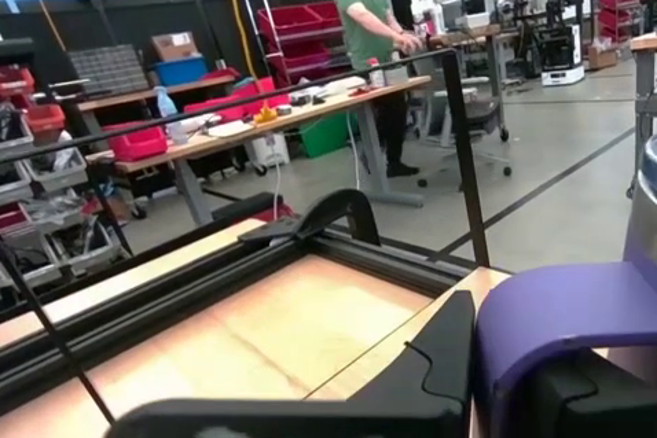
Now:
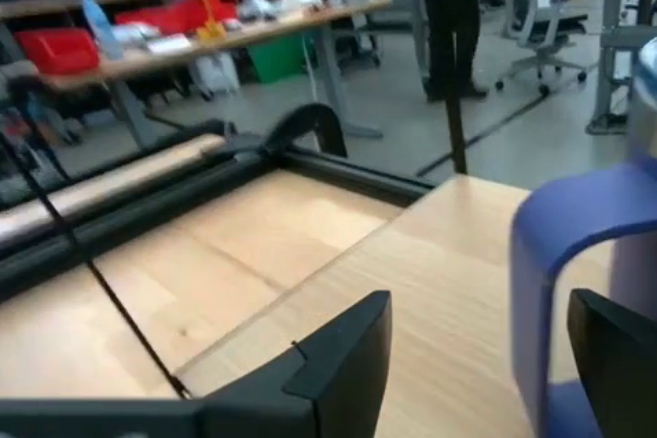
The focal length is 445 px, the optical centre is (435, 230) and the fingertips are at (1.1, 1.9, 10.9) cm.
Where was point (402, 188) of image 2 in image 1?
[427, 278]
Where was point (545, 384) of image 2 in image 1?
out of view
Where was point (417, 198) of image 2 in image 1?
[441, 289]
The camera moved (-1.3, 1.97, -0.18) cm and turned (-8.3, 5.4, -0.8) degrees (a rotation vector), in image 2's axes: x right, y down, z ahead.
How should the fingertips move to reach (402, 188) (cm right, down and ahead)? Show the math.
In image 1: (427, 278)
Lens distortion: small
Corrected for the turn = (427, 278) rotated by (8.3, -5.4, 0.8) degrees = (385, 213)
Disparity in y = 213 - 188 = 25 px
Pixels from centre = 213 - 230 = -17 px
Depth = (focal length * move down - pixels from centre * move ahead) / disparity = (445 * 1.97 - (-17) * (-0.18)) / 25 = (876.65 - 3.06) / 25 = 873.59 / 25 = 34.9 cm
Right of the camera = (x - centre x) * depth / focal length = (402 - 435) * 34.9 / 445 = -2.6 cm
Down from the camera = (y - centre y) * depth / focal length = (188 - 230) * 34.9 / 445 = -3.3 cm
From the fingertips = (right, down, depth) - fingertips = (-2.6, -3.3, 34.9) - (1.1, 1.9, 10.9) = (-3.7, -5.2, 24.0) cm
Between the fingers? no
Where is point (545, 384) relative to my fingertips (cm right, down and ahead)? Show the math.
In image 1: out of view, so can't triangulate
Estimated depth ~ 10.2 cm
Right of the camera = (x - centre x) * depth / focal length = (545 - 435) * 10.2 / 445 = 2.5 cm
Down from the camera = (y - centre y) * depth / focal length = (384 - 230) * 10.2 / 445 = 3.5 cm
From the fingertips = (right, down, depth) - fingertips = (2.5, 3.5, 10.2) - (1.1, 1.9, 10.9) = (1.4, 1.6, -0.7) cm
Between the fingers? maybe
